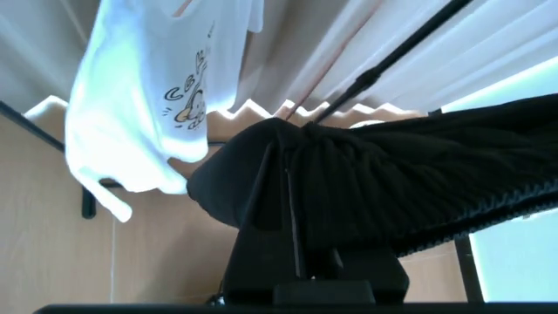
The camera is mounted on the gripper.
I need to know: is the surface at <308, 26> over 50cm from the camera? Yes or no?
yes

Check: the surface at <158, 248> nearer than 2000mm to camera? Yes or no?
yes

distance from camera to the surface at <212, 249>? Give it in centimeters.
The camera is separated from the surface at <212, 249> by 117.9cm.

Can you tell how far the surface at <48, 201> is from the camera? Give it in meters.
The depth of the surface at <48, 201> is 1.075m.

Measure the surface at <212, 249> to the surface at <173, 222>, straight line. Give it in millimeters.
The 3D distance between the surface at <212, 249> and the surface at <173, 222> comes to 196mm.

